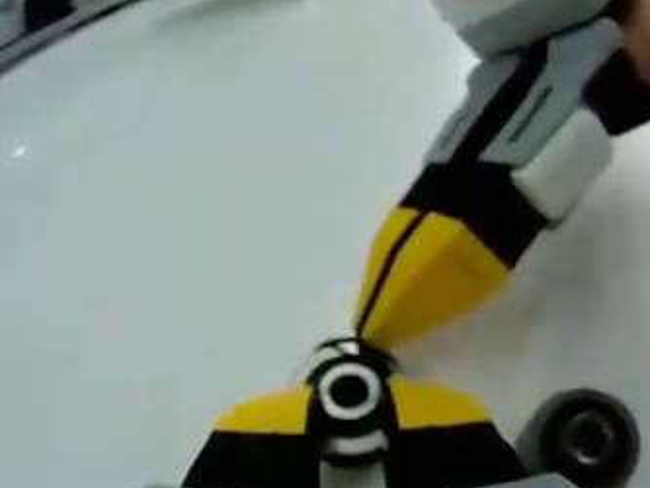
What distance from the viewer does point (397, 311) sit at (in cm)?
12.3

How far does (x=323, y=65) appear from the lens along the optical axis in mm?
370

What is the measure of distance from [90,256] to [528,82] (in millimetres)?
243

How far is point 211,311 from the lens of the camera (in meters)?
0.183

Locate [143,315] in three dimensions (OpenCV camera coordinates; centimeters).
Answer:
(-8.7, 3.6, 18.5)

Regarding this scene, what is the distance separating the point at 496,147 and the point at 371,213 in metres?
0.102

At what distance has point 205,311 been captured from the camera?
18.3cm

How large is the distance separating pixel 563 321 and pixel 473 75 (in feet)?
0.381

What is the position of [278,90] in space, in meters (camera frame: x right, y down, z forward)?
(-0.041, -0.132, 0.340)

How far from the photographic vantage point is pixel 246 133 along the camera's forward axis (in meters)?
0.291

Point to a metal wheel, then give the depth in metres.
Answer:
(348,393), 0.129 metres

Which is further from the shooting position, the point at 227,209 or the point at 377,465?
the point at 227,209

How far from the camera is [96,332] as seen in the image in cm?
18.0

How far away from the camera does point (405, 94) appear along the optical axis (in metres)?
0.304

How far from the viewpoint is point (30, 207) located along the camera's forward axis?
0.269 m

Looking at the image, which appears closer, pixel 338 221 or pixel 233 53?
pixel 338 221

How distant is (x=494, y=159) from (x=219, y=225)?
0.509 feet

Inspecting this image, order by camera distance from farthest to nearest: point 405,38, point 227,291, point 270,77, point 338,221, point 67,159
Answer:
1. point 405,38
2. point 270,77
3. point 67,159
4. point 338,221
5. point 227,291
